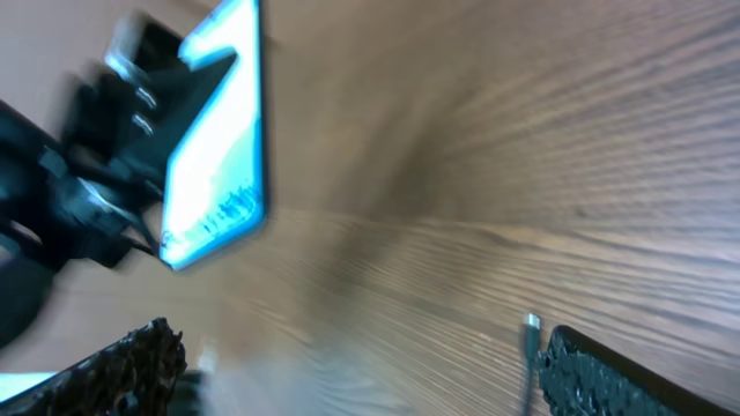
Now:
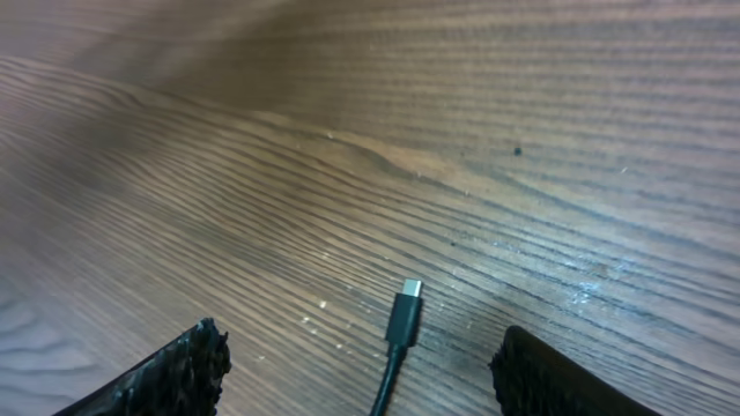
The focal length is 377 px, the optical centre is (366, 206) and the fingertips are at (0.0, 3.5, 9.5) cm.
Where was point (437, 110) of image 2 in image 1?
[523, 194]
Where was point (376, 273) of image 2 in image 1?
[507, 312]
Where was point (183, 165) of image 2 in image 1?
[390, 261]
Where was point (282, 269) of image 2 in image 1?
[456, 317]
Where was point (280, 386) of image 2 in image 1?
[471, 388]
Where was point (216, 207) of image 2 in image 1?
[414, 284]
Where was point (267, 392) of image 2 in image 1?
[466, 393]
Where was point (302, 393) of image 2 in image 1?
[483, 391]
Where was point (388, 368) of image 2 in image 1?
[527, 372]
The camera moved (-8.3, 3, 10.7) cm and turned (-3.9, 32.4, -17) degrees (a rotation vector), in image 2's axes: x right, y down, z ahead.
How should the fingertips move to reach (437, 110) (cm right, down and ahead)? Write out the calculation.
Same point in image 1: (523, 194)
Lens distortion: small
With the camera's turn undone = (523, 194) rotated by (3.9, -32.4, 17) degrees = (305, 182)
Shift in x = 305 − 437 = -132 px
Pixels from centre = 305 − 366 = -61 px
Depth = (focal length × move right − pixels from centre × move ahead) ÷ shift = (377 × (-8.3) − (-61) × 10.7) ÷ (-132) = (-3129.1 − (-652.7)) ÷ (-132) = -2476.4 ÷ (-132) = 18.8 cm
Right of the camera = (x − centre x) × depth ÷ focal length = (437 − 366) × 18.8 ÷ 377 = 3.5 cm
Down from the camera = (y − centre y) × depth ÷ focal length = (110 − 206) × 18.8 ÷ 377 = -4.8 cm
From the fingertips = (right, down, depth) − fingertips = (3.5, -4.8, 18.8) − (0.0, 3.5, 9.5) = (3.5, -8.3, 9.3) cm
Between the fingers? no
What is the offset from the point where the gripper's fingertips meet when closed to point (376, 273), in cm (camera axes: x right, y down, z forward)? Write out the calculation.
Same point in image 1: (507, 312)
Lens distortion: small
With the camera's turn undone = (507, 312) rotated by (3.9, -32.4, 17) degrees = (257, 286)
Shift in x = 257 − 376 = -119 px
Pixels from centre = 257 − 366 = -109 px
Depth = (focal length × move right − pixels from centre × move ahead) ÷ shift = (377 × (-8.3) − (-109) × 10.7) ÷ (-119) = (-3129.1 − (-1166.3)) ÷ (-119) = -1962.8 ÷ (-119) = 16.5 cm
Right of the camera = (x − centre x) × depth ÷ focal length = (376 − 366) × 16.5 ÷ 377 = 0.4 cm
Down from the camera = (y − centre y) × depth ÷ focal length = (273 − 206) × 16.5 ÷ 377 = 2.9 cm
From the fingertips = (right, down, depth) − fingertips = (0.4, 2.9, 16.5) − (0.0, 3.5, 9.5) = (0.4, -0.6, 7.0) cm
Between the fingers? no
